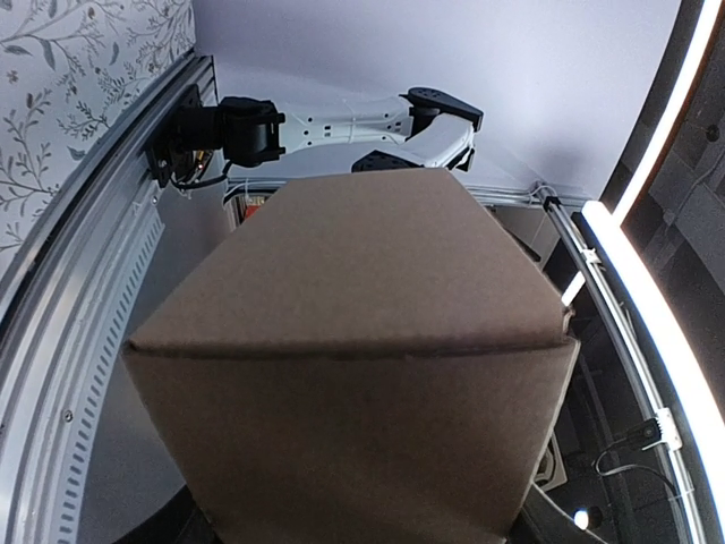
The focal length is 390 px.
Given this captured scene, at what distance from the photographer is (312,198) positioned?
10.9 cm

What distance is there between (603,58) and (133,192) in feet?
2.756

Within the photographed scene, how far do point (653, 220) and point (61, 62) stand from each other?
2834mm

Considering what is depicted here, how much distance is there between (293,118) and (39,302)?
36.2 centimetres

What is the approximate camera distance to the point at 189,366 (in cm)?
4.8

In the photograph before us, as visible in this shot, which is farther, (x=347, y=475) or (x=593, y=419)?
(x=593, y=419)

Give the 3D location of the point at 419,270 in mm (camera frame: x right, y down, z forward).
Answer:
(10, 1, 63)

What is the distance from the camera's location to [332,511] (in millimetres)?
60

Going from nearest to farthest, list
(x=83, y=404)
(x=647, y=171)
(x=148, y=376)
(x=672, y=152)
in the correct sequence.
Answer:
(x=148, y=376) < (x=83, y=404) < (x=647, y=171) < (x=672, y=152)

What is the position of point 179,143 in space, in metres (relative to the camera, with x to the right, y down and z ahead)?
(-0.242, -0.166, 0.464)

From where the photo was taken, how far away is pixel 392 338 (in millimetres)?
47

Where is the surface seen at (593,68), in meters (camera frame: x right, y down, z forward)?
(0.470, -0.398, 0.608)

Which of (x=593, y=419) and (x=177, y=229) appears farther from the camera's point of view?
(x=593, y=419)

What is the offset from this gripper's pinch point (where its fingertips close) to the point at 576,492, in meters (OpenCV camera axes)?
(1.572, 1.584, 2.071)

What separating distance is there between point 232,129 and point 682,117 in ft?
7.079

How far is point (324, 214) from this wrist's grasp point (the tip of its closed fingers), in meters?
0.066

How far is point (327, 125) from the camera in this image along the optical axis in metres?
0.485

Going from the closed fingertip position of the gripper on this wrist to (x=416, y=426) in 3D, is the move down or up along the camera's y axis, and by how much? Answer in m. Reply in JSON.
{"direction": "up", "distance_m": 0.030}

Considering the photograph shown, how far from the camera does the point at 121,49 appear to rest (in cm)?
30.6

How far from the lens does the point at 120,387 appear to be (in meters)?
0.336

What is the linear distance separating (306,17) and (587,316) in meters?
2.882

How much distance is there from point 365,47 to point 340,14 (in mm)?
74

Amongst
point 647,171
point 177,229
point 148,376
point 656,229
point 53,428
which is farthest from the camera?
point 656,229

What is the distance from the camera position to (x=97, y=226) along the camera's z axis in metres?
0.306

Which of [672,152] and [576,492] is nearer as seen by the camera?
[672,152]

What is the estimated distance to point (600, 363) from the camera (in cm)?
235.5

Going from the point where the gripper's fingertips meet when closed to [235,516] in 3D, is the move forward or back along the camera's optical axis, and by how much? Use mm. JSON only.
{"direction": "back", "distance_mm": 31}
